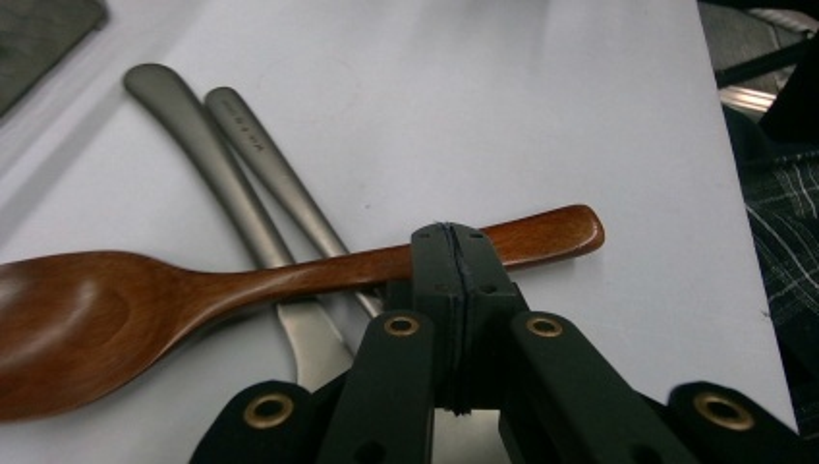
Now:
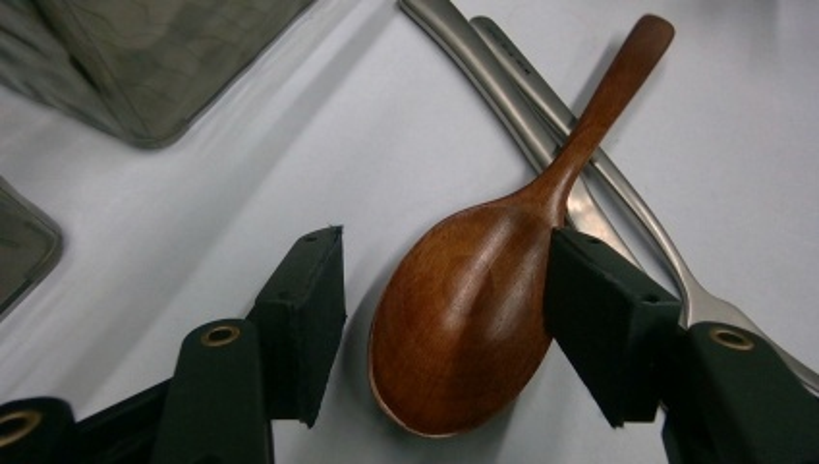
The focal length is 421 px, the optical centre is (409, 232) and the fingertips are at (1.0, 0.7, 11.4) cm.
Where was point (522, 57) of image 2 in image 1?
[261, 130]
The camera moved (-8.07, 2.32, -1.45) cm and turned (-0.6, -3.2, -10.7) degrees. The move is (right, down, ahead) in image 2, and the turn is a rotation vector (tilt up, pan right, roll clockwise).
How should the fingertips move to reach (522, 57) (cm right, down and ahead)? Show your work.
In image 1: (261, 130)
Lens distortion: small
Corrected for the turn = (261, 130) rotated by (0.6, 3.2, 10.7) degrees = (308, 104)
Parallax in x = 308 - 522 = -214 px
Pixels from centre = 308 - 409 = -101 px
Depth = (focal length * move right - pixels from centre * move ahead) / parallax = (421 * (-8.07) - (-101) * (-1.45)) / (-214) = (-3397.47 - 146.45) / (-214) = -3543.92 / (-214) = 16.6 cm
Right of the camera = (x - centre x) * depth / focal length = (522 - 409) * 16.6 / 421 = 4.5 cm
Down from the camera = (y - centre y) * depth / focal length = (57 - 232) * 16.6 / 421 = -6.9 cm
From the fingertips = (right, down, depth) - fingertips = (4.5, -6.9, 16.6) - (1.0, 0.7, 11.4) = (3.5, -7.6, 5.2) cm
If I closed now, would that point be between the fingertips? no
